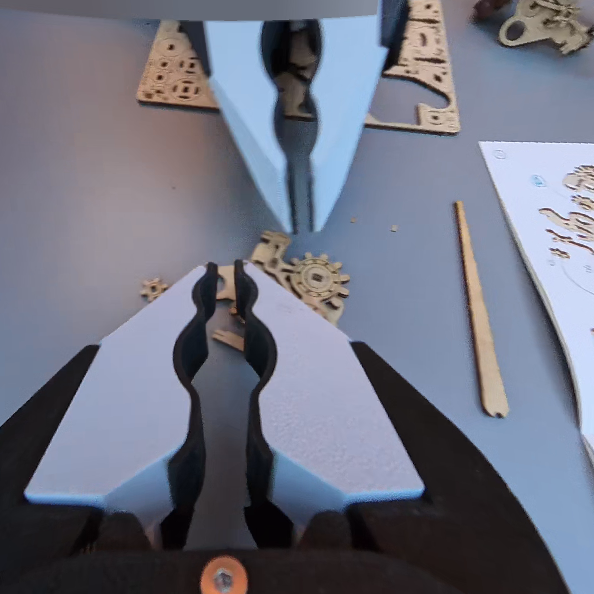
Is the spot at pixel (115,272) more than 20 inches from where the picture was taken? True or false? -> false
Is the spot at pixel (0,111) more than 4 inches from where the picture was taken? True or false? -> true
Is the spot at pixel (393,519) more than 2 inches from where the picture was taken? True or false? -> true
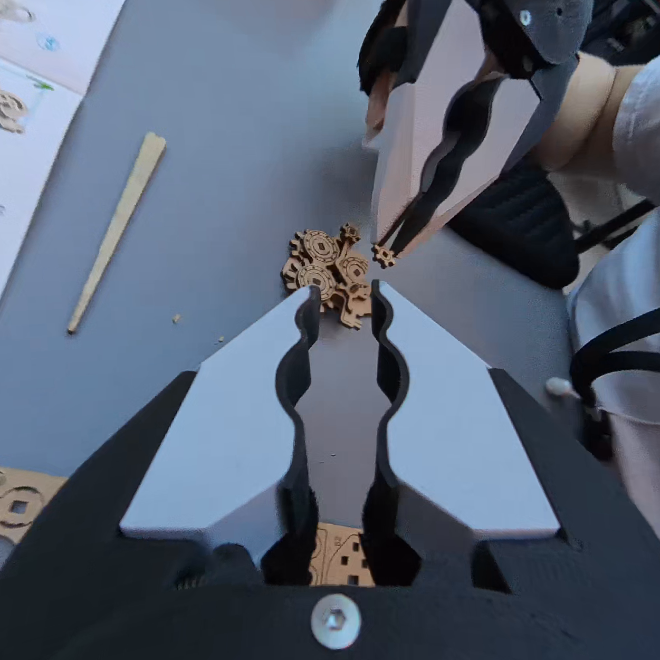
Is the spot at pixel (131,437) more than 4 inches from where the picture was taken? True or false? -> false
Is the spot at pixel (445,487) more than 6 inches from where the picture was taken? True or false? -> false
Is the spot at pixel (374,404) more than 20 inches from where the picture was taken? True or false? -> false
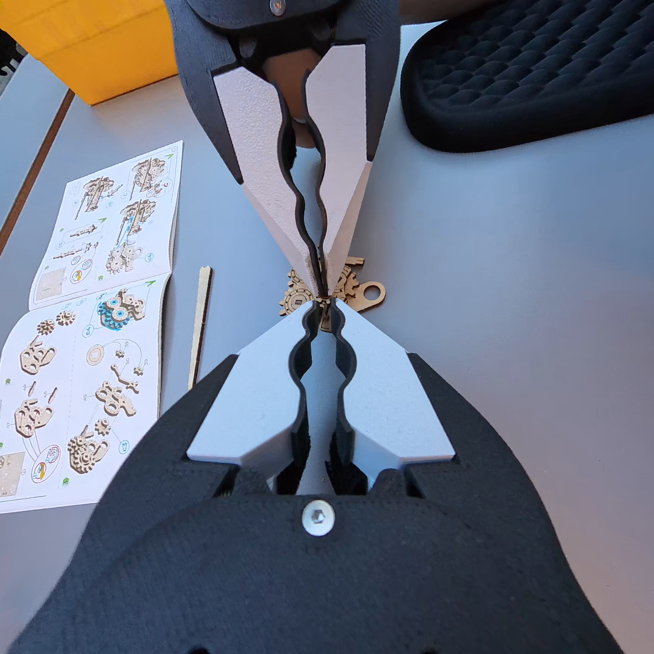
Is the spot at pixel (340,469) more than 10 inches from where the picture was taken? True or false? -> false
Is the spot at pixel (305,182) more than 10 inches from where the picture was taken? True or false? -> false
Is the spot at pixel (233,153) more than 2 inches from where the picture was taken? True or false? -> true
